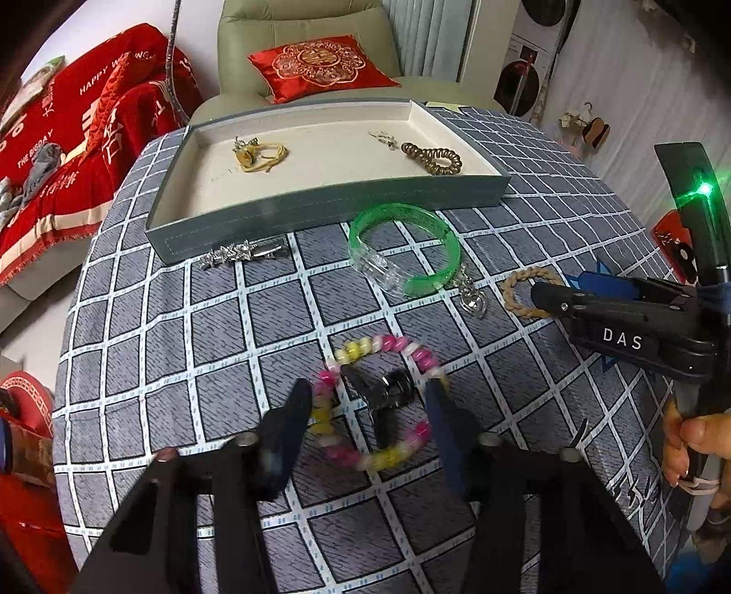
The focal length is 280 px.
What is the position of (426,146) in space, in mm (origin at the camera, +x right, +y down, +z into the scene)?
(67, -192, 281)

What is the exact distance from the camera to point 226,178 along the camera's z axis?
0.714 feet

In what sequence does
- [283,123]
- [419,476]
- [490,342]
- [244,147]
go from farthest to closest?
[283,123], [244,147], [490,342], [419,476]

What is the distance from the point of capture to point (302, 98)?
629 millimetres

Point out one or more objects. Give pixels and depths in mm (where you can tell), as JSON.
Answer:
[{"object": "grey tray", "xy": [320, 208], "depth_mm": 179}, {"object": "brown coil hair tie", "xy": [432, 158]}, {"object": "red cushion", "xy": [320, 66]}, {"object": "heart pendant", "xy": [471, 297], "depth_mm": 169}, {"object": "pink-yellow bead bracelet", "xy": [379, 402]}, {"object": "red blanket", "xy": [69, 137]}]

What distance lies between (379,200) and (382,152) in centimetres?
10.8

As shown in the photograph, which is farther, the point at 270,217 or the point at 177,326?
the point at 270,217

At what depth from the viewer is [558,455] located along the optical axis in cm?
6.3

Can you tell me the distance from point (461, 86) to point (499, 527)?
114.2 cm

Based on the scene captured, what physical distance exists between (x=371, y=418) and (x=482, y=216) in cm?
18.9

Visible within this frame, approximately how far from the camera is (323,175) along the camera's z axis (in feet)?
0.738

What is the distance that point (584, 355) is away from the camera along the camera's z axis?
157 millimetres

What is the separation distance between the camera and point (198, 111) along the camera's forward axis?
0.506 m

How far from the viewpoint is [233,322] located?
5.87 inches

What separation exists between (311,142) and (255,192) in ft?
0.340

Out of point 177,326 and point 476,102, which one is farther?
point 476,102

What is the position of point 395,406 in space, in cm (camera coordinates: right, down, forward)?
(1.3, 4.5, 13.0)

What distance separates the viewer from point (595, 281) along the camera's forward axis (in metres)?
0.174
